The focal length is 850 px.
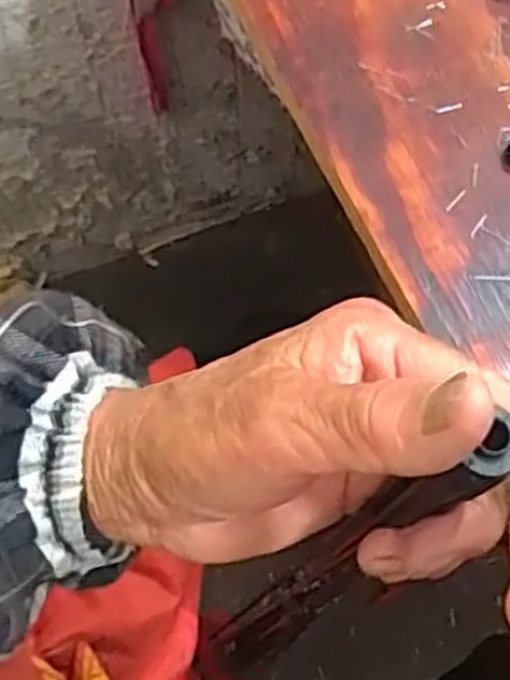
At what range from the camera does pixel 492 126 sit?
405mm

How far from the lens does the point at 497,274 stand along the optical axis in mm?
369

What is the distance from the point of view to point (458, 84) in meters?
0.420

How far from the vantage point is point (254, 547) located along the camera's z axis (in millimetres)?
268

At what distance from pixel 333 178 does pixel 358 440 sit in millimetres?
217

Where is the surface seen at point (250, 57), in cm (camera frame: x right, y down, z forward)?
(-0.3, -25.0, 73.4)

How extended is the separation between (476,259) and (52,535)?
0.696 feet

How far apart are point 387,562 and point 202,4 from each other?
78.2 centimetres

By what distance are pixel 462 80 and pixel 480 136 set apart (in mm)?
38

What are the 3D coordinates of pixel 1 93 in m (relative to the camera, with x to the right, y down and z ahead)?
(-0.268, -0.268, 0.936)

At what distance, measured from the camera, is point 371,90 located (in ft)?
1.362

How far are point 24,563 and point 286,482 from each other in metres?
0.086

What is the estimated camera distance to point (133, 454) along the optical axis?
250 mm

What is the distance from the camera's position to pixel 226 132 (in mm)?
1135

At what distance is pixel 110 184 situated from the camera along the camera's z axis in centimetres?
114.9

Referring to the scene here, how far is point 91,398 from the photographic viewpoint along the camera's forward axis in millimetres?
267

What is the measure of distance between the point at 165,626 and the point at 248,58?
46.9cm

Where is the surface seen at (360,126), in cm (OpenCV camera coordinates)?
(5.2, -10.6, 40.6)
